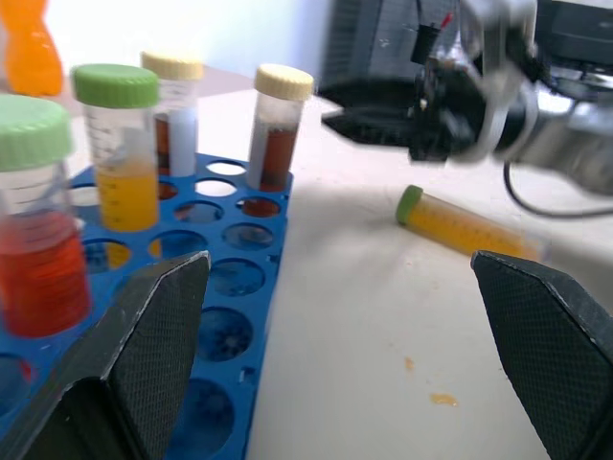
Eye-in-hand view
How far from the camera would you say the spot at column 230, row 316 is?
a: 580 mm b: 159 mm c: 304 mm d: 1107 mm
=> b
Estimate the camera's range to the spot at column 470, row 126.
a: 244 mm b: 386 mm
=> a
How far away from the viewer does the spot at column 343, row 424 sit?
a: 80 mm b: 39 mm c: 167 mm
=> c
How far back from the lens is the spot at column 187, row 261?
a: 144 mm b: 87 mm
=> b
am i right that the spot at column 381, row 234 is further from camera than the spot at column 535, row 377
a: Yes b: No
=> a
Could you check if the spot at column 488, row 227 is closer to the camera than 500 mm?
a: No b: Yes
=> b
